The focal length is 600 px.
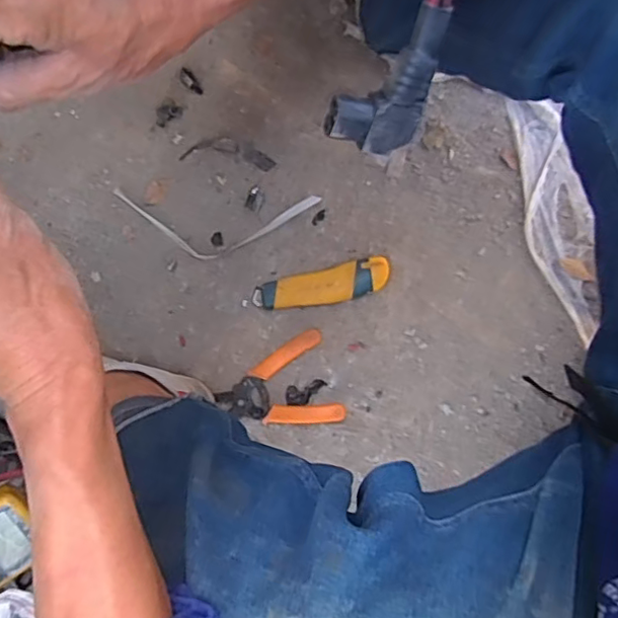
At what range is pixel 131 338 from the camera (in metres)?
0.690

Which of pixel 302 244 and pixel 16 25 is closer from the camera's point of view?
pixel 16 25

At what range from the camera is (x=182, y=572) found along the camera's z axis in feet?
1.031

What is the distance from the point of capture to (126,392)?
0.593 meters

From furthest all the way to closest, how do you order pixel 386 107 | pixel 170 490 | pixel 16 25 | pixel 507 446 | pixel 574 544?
pixel 507 446 > pixel 170 490 > pixel 574 544 > pixel 386 107 > pixel 16 25

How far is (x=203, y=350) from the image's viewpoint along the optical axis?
691 mm

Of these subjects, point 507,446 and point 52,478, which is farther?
point 507,446

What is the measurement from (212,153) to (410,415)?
384 mm

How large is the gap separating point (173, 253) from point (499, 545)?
0.497 meters

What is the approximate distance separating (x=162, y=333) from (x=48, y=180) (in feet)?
0.770

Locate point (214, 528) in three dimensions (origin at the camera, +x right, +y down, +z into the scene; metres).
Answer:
(-0.055, 0.127, 0.350)

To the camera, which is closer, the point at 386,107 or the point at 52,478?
the point at 52,478

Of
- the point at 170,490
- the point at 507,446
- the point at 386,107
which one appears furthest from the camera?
the point at 507,446

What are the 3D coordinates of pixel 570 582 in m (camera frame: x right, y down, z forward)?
(0.136, 0.142, 0.313)

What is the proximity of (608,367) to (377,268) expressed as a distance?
0.257 metres

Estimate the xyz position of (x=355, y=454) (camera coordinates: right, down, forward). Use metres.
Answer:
(0.052, 0.163, 0.676)

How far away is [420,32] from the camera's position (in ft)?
0.945

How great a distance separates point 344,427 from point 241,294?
0.192 meters

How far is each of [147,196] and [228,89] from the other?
163 millimetres

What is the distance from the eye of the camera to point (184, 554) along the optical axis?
1.072ft

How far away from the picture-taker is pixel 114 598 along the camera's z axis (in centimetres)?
26.3

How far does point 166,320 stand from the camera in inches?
27.39

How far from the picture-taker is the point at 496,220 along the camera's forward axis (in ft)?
2.296
